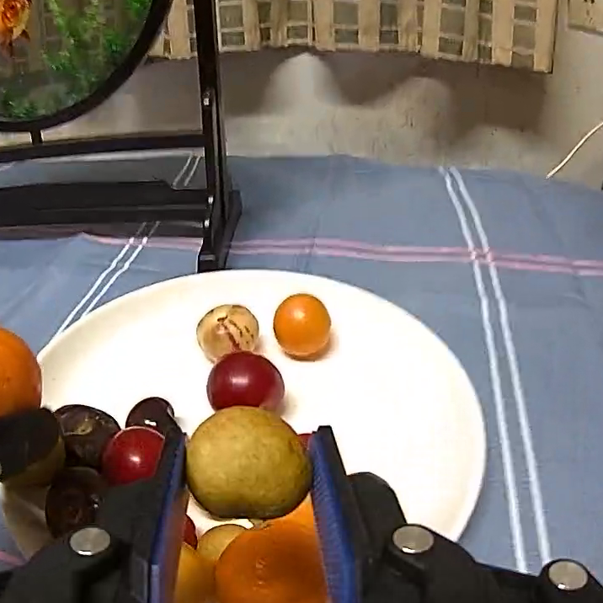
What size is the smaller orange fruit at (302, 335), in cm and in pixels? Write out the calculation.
Real size ≈ 3.9 cm
Opposite edges: (302, 294), (302, 358)
Apparent size = 358 - 294 = 64 px
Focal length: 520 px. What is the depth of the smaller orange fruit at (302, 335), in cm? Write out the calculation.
Depth = focal length × real size / apparent size = 520 × 3.9 / 64 = 31.7 cm
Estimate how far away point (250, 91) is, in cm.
101.5
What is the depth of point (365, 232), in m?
0.443
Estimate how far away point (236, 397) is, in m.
0.268
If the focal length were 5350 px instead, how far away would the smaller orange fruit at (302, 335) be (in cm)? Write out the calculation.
Depth = focal length × real size / apparent size = 5350 × 3.9 / 64 = 326.0 cm
